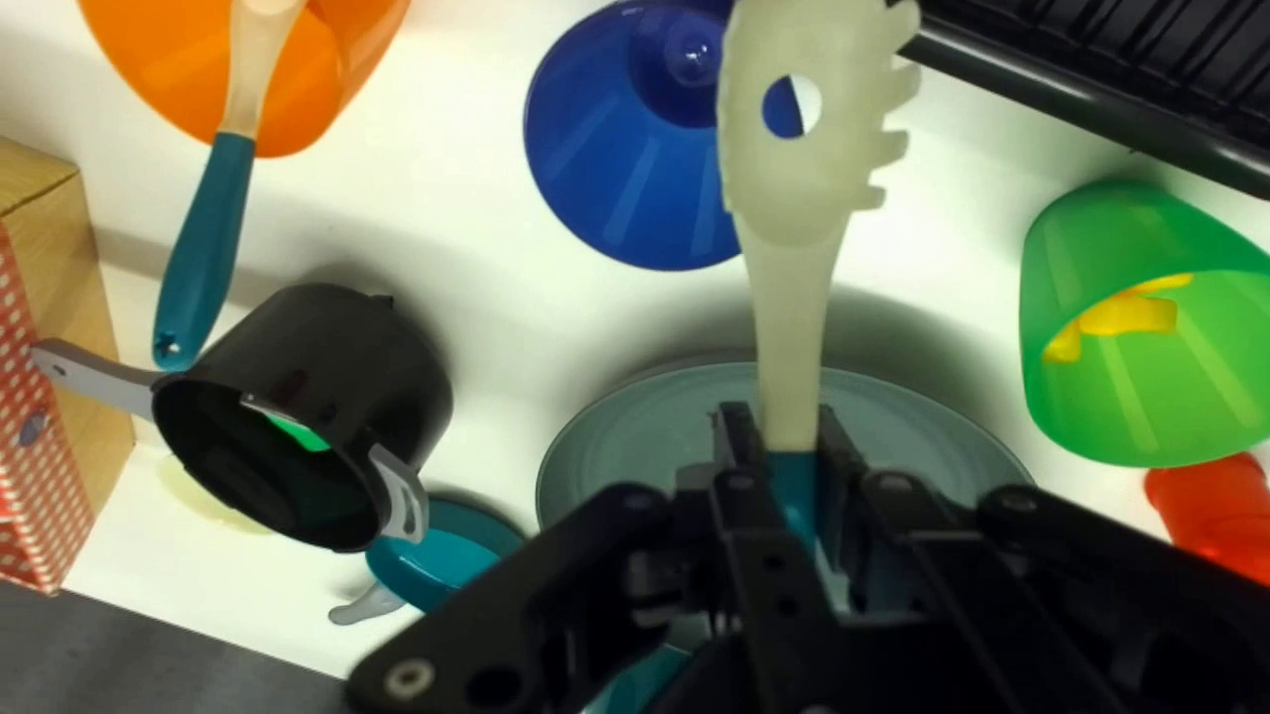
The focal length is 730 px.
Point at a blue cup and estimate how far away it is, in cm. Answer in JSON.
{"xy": [625, 178], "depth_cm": 24.0}
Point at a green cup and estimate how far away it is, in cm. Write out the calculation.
Location: (1107, 239)
Opposite edges: (1144, 181), (1144, 468)
Apparent span = 468 - 181 = 287 px
Actual span ≈ 9.4 cm
Distance = focal length × actual span / apparent span = 730 × 9.4 / 287 = 23.9 cm
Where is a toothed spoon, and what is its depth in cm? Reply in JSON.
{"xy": [795, 288], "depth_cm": 14.6}
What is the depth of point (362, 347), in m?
0.326
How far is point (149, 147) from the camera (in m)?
0.330
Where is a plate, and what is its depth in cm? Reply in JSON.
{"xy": [636, 430], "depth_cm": 37.8}
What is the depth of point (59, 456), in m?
0.397
